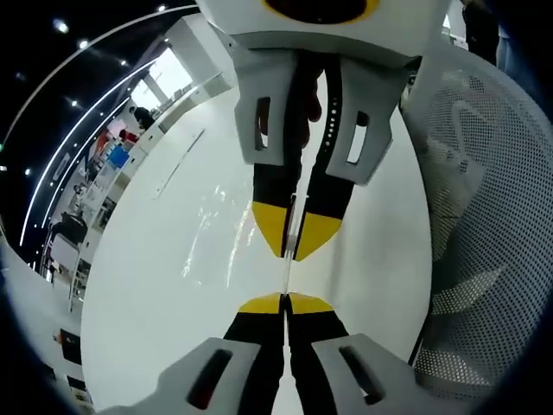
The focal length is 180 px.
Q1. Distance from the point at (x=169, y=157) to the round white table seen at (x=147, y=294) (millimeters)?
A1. Straight line: 509 millimeters.

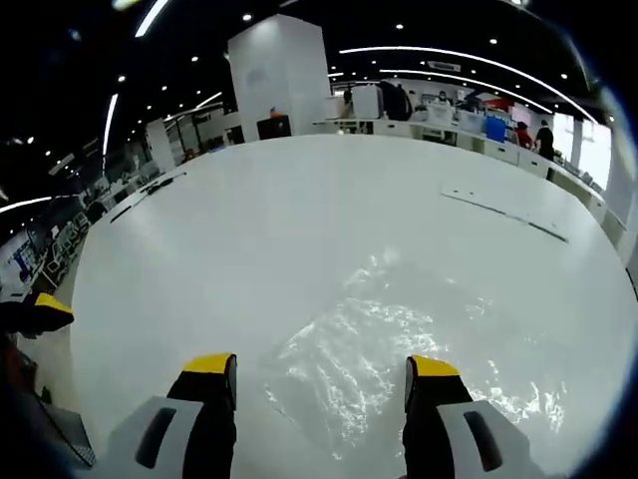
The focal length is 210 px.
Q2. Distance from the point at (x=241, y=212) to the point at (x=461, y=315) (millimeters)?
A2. Straight line: 343 millimeters.

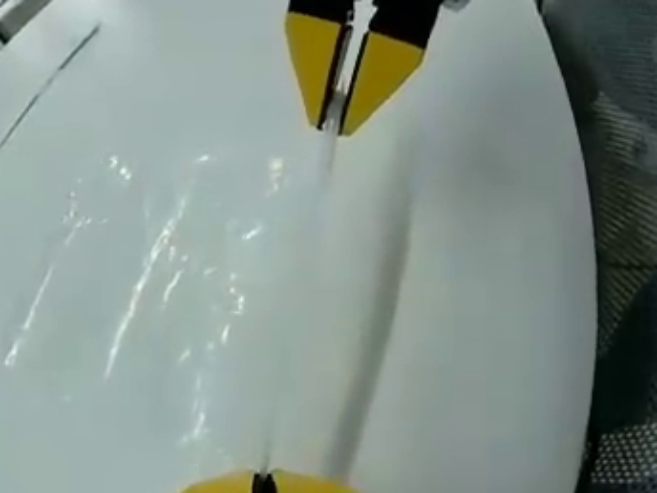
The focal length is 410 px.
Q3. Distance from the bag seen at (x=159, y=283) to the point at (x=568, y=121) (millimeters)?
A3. Straight line: 274 millimeters.

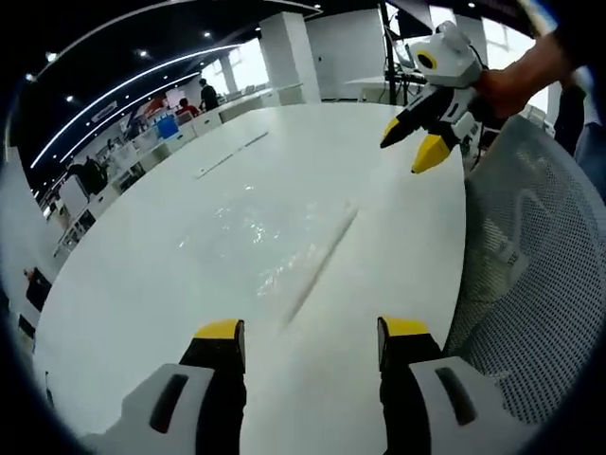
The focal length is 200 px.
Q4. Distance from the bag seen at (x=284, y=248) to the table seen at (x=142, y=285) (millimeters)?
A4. Straight line: 253 millimeters.

